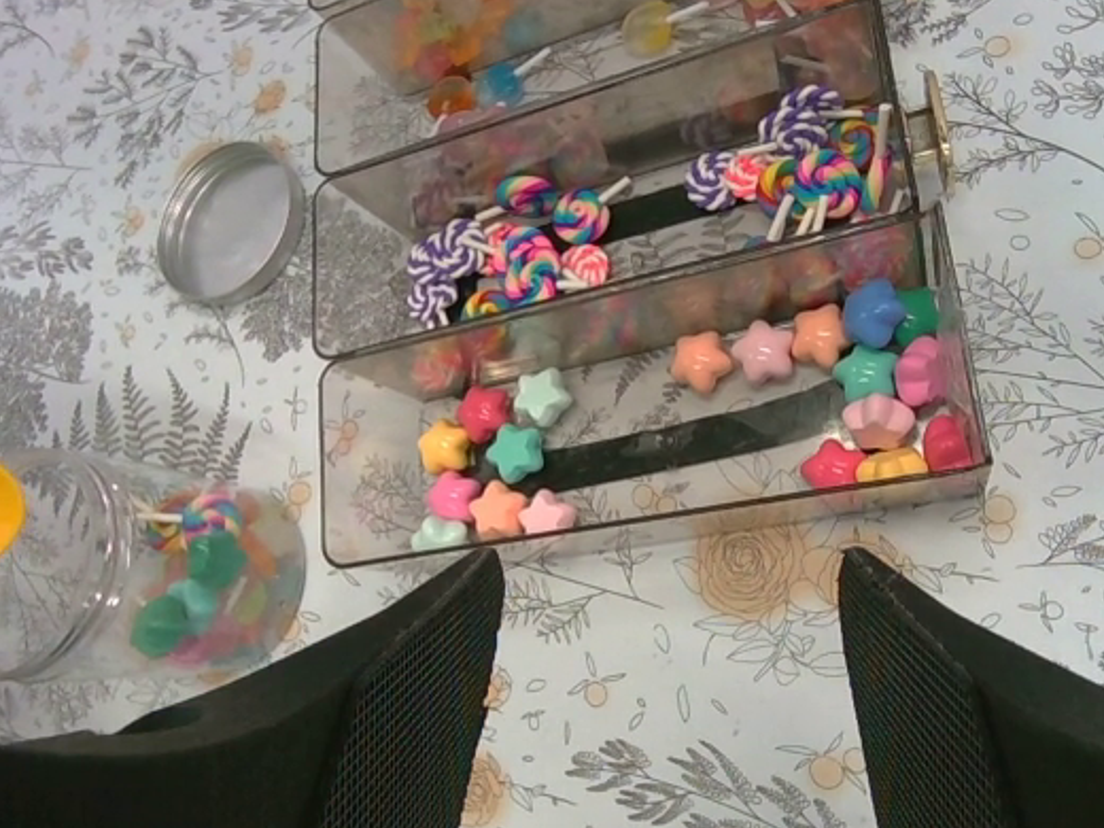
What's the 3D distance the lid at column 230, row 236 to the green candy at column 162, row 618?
21 cm
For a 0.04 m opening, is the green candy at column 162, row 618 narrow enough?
yes
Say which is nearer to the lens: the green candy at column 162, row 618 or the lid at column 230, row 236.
The green candy sits closer.
